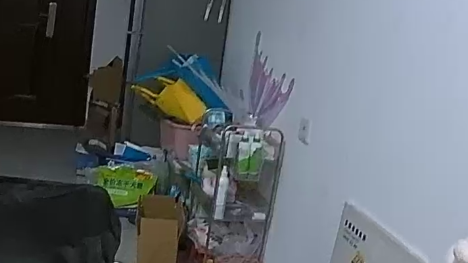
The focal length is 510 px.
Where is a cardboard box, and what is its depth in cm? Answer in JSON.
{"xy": [159, 220], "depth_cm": 205.9}
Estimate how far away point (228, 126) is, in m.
2.010
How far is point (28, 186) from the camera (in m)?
1.133
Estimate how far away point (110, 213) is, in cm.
110.9
